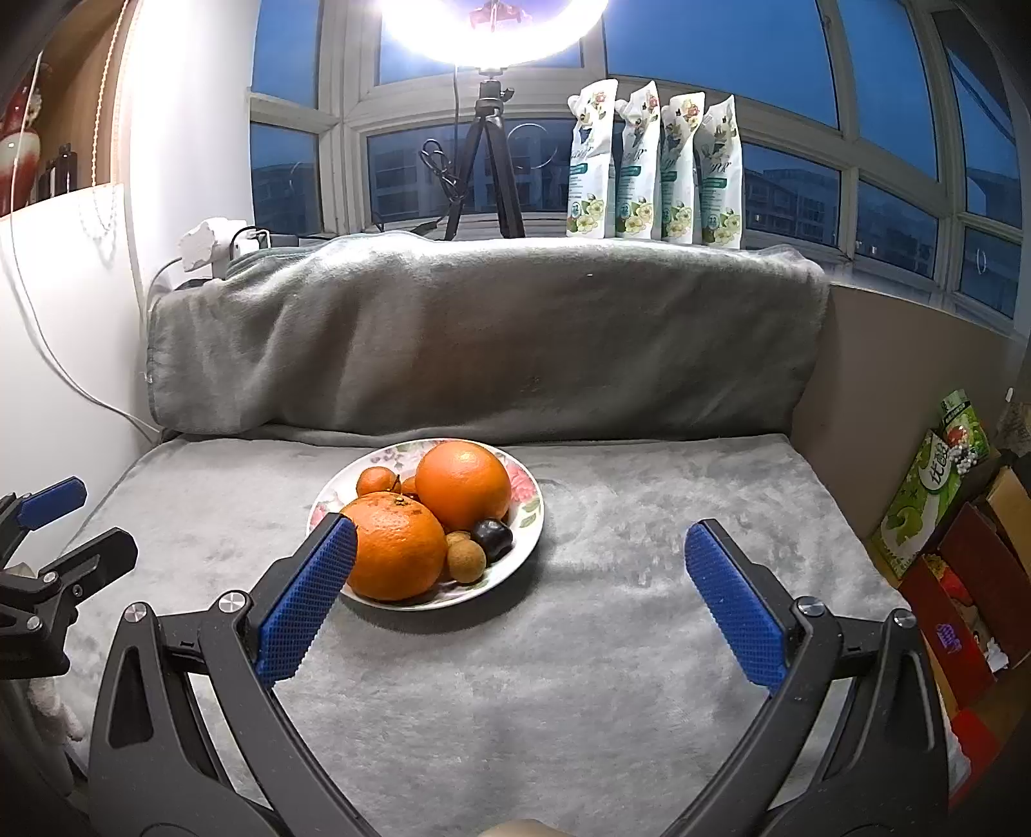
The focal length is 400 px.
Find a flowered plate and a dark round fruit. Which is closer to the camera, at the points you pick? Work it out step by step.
Flowered plate: at (387, 455), depth: about 33.7 cm
Dark round fruit: at (493, 537), depth: about 24.4 cm
Comparison: 24.4 < 33.7
Closer to the camera: dark round fruit
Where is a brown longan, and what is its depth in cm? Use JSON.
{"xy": [465, 561], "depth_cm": 22.0}
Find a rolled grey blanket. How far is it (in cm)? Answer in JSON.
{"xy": [483, 334], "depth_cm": 34.7}
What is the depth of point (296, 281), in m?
0.332
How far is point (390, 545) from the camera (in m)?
0.194
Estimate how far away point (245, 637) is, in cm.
5.5
